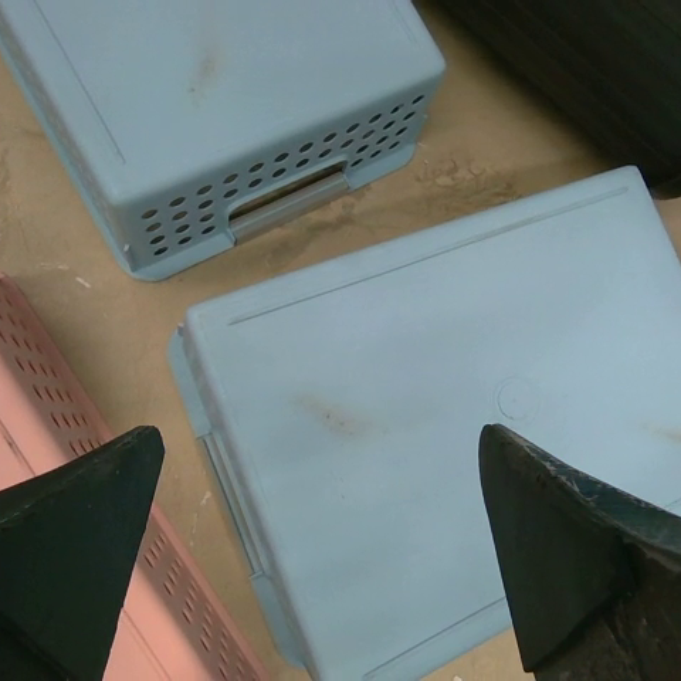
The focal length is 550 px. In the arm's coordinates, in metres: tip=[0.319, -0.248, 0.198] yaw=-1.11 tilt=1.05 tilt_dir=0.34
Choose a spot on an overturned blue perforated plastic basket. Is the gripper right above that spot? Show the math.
Overturned blue perforated plastic basket: at (456, 426)
Spot straight below the gripper: (279, 447)
Error right in the picture ≈ 0.082 m
Error up in the picture ≈ 0.011 m
Picture right, in the arm's axes = (cos(yaw), sin(yaw)) = (cos(-1.11), sin(-1.11)) = (0.445, -0.896)
Picture up, in the arm's axes = (-sin(yaw), cos(yaw)) = (0.896, 0.445)
Move = error right · picture right + error up · picture up = 0.082 · (0.445, -0.896) + 0.011 · (0.896, 0.445) = (0.046, -0.069) m
Goal = tip + move = (0.319, -0.248) + (0.046, -0.069) = (0.365, -0.317) m
Length of the move = √(0.046² + (-0.069)²) = 0.083 m
Lined up (within 0.02 m)? 0.083 ≥ 0.02, so no
